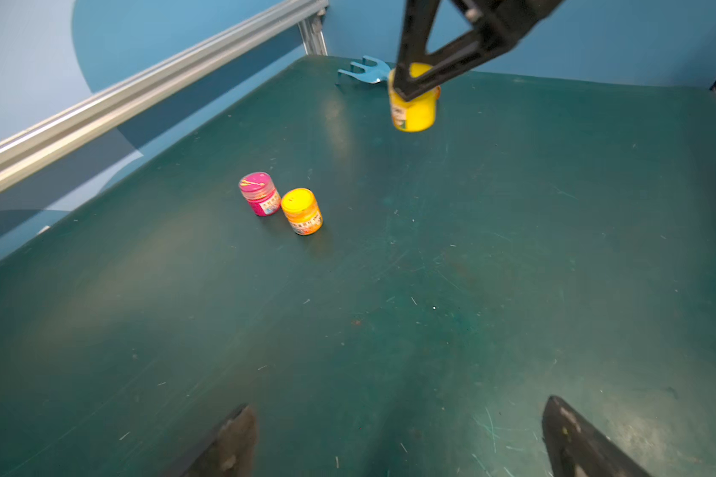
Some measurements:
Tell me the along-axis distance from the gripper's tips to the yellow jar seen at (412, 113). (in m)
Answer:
0.160 meters.
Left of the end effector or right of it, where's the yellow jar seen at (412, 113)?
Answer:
Right.
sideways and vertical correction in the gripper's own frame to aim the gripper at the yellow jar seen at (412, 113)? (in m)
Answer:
Right: 0.012 meters / up: 0.074 meters.
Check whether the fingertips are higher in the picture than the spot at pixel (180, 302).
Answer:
No.
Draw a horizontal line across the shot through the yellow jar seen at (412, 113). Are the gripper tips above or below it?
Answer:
Below.
